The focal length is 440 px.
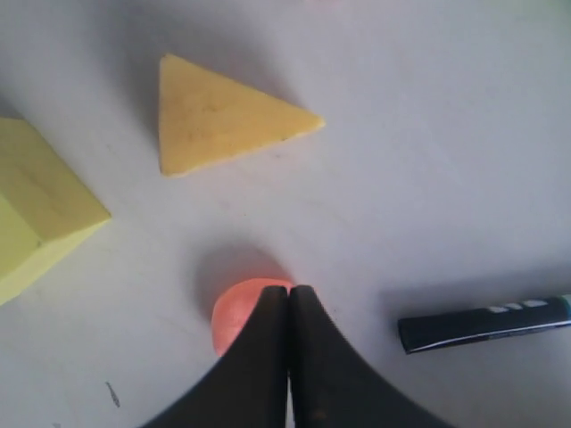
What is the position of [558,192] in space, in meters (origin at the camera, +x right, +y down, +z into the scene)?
(0.133, -0.002, 0.214)

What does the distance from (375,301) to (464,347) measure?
5.0 cm

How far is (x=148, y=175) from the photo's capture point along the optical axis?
21.2 cm

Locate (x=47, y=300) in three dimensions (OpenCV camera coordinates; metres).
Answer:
(-0.115, 0.050, 0.216)

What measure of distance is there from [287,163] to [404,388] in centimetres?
12.6

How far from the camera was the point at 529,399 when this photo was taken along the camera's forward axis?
8.71 inches

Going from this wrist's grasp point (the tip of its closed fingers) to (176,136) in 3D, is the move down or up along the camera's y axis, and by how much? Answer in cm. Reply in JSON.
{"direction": "up", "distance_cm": 5.8}

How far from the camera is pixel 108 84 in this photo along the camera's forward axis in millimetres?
209

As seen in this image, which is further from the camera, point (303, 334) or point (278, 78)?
point (278, 78)

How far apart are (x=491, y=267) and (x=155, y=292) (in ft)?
0.539

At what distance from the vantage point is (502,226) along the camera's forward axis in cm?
21.5

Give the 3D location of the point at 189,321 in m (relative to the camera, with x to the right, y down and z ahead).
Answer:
(-0.046, 0.061, 0.217)

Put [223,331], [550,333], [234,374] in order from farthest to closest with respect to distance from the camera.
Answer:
1. [550,333]
2. [223,331]
3. [234,374]

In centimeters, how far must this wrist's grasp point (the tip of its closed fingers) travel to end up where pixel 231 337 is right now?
8.5

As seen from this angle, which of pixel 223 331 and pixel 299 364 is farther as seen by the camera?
pixel 223 331

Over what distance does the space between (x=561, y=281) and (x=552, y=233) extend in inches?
0.95

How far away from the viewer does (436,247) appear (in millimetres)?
215

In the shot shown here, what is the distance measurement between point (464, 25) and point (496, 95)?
0.037 meters

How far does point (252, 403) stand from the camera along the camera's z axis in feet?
0.217

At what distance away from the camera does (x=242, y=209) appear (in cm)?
21.3

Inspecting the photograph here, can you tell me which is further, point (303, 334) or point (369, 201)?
point (369, 201)

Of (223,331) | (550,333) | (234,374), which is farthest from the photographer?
(550,333)

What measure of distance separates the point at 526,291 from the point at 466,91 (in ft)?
0.334

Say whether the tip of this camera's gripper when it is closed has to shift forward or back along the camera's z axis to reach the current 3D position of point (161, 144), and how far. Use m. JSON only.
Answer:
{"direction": "forward", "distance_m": 0.055}

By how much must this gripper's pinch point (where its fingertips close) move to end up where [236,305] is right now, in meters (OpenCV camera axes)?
(-0.023, 0.015, 0.078)

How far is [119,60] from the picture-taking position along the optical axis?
0.685 ft

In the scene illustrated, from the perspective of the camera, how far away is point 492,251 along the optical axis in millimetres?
216
